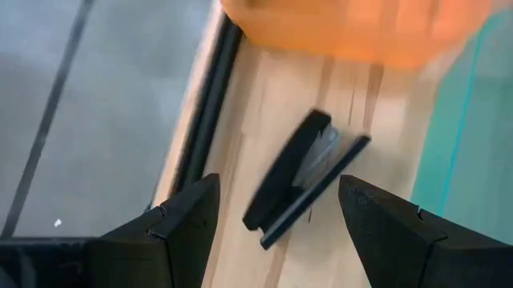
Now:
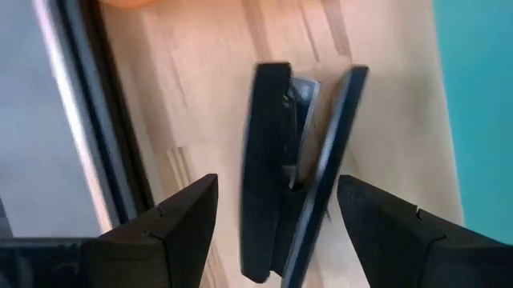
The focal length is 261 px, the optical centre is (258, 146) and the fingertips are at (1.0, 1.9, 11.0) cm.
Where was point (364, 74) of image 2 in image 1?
[367, 141]
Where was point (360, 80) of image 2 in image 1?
[363, 143]
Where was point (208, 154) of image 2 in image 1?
[257, 146]
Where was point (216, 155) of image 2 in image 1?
[261, 149]
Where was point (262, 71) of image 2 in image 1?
[314, 114]
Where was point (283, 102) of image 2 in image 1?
[317, 134]
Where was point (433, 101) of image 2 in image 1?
[406, 182]
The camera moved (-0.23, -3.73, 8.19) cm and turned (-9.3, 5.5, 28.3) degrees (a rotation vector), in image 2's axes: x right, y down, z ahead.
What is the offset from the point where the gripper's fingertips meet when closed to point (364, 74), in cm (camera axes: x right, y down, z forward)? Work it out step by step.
Same point in image 1: (367, 141)
Lens distortion: small
With the camera's turn undone = (367, 141) rotated by (9.3, -5.5, -28.3) degrees = (317, 55)
Parallax in x = 317 − 364 = -47 px
Pixels from centre = 317 − 258 = 59 px
Depth = (focal length × move right − pixels from centre × move ahead) / parallax = (261 × (-0.23) − 59 × 8.19) / (-47) = (-60.03 − 483.21) / (-47) = -543.24 / (-47) = 11.6 cm
Right of the camera = (x − centre x) × depth / focal length = (364 − 258) × 11.6 / 261 = 4.7 cm
Down from the camera = (y − centre y) × depth / focal length = (74 − 146) × 11.6 / 261 = -3.2 cm
Offset = (right, down, depth) − fingertips = (4.7, -3.2, 11.6) − (1.0, 1.9, 11.0) = (3.7, -5.1, 0.6) cm
If I closed now, would that point be between the fingertips? no
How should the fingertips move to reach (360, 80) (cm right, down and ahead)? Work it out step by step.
Same point in image 1: (363, 143)
Lens distortion: small
With the camera's turn undone = (363, 143) rotated by (9.3, -5.5, -28.3) degrees = (314, 59)
Parallax in x = 314 − 360 = -46 px
Pixels from centre = 314 − 258 = 56 px
Depth = (focal length × move right − pixels from centre × move ahead) / parallax = (261 × (-0.23) − 56 × 8.19) / (-46) = (-60.03 − 458.64) / (-46) = -518.67 / (-46) = 11.3 cm
Right of the camera = (x − centre x) × depth / focal length = (360 − 258) × 11.3 / 261 = 4.4 cm
Down from the camera = (y − centre y) × depth / focal length = (80 − 146) × 11.3 / 261 = -2.9 cm
Offset = (right, down, depth) − fingertips = (4.4, -2.9, 11.3) − (1.0, 1.9, 11.0) = (3.4, -4.8, 0.3) cm
If I closed now, would that point be between the fingertips? no
